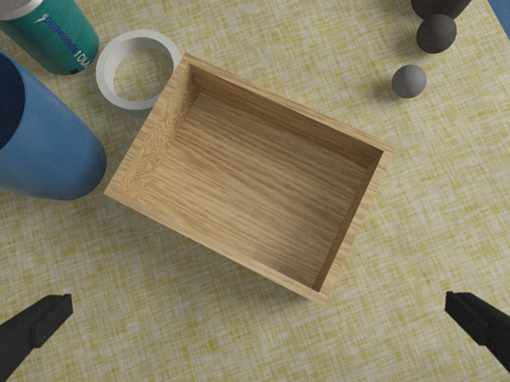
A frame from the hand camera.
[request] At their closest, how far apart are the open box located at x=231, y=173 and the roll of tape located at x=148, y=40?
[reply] 1 centimetre.
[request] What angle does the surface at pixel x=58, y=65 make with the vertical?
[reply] 0 degrees.
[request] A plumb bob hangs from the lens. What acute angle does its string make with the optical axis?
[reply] 12 degrees.
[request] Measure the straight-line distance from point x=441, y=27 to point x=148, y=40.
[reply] 31 centimetres.
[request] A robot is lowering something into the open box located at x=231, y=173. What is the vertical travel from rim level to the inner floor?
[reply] 6 centimetres.
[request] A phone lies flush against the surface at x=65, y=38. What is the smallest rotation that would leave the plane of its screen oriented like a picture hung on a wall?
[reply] 0 degrees.
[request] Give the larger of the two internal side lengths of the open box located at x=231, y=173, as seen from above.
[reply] 20 centimetres.
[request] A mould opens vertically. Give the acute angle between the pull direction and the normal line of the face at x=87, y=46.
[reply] 90 degrees.
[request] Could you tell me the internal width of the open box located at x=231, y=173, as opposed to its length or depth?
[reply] 14 centimetres.
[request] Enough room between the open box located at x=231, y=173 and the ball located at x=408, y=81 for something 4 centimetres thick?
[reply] Yes.
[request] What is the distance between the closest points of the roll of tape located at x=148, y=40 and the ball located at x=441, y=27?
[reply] 26 centimetres.
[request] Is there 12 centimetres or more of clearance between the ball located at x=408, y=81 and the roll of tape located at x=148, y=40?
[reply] Yes.
